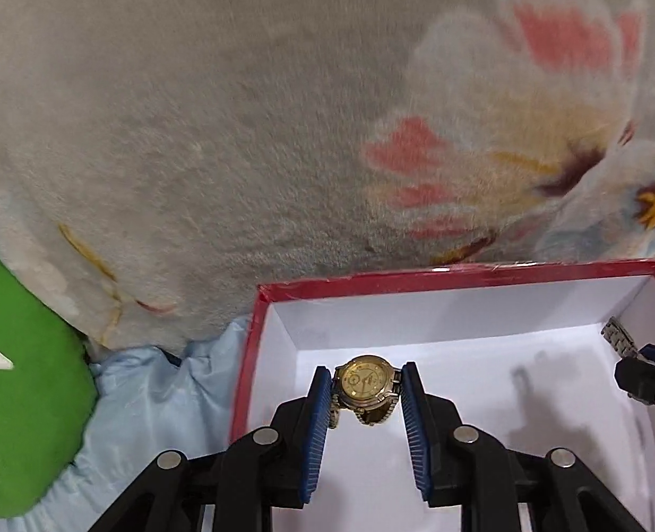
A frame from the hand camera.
Question: Checking: how far is the red box at (252, 348) from my camera right now in cm? Roughly is fine. Answer in JSON.
Answer: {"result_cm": 19}

Question: Checking: how far is the gold watch at (364, 387) from my camera right now in cm? Roughly is fine. Answer in JSON.
Answer: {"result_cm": 11}

Question: Checking: how far is the surface at (557, 288) from my camera right now in cm? Roughly is fine. Answer in JSON.
Answer: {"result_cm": 20}

Question: Checking: how far is the surface at (389, 431) from my camera right now in cm? Roughly is fine. Answer in JSON.
Answer: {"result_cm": 21}

